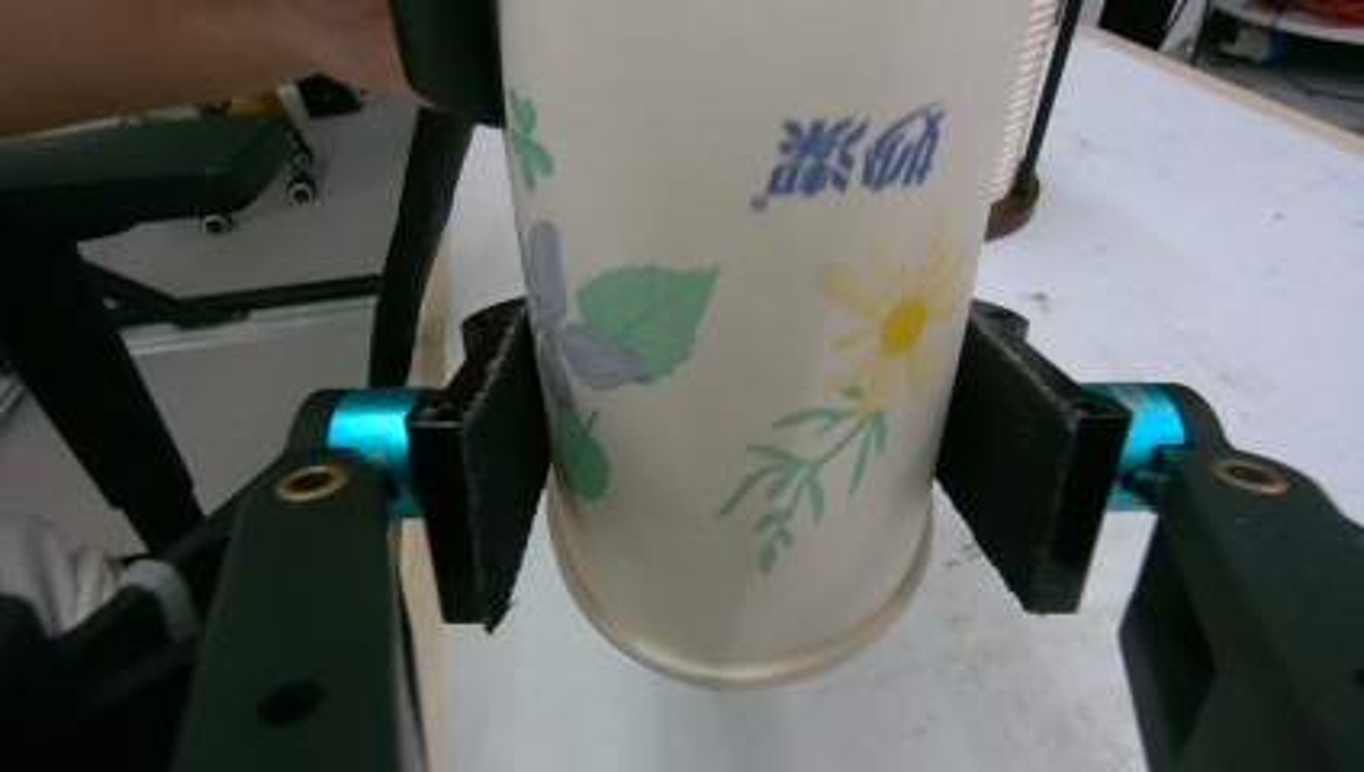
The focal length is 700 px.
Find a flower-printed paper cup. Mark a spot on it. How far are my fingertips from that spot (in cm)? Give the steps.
Where the fingertips would meet: pixel (735, 439), depth ≈ 11.2 cm
Flower-printed paper cup: pixel (754, 139), depth ≈ 6.4 cm
Ahead = object depth − fingertip depth = 6.4 − 11.2 = -4.8 cm
Right of the fingertips ≈ -0.2 cm
Down from the fingertips ≈ -3.1 cm
Total distance = √(ahead² + right² + down²) = √((-4.8)² + (-0.2)² + (-3.1)²) = 5.7 cm
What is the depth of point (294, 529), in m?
0.07
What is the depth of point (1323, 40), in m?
2.39
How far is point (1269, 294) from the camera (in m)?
0.30
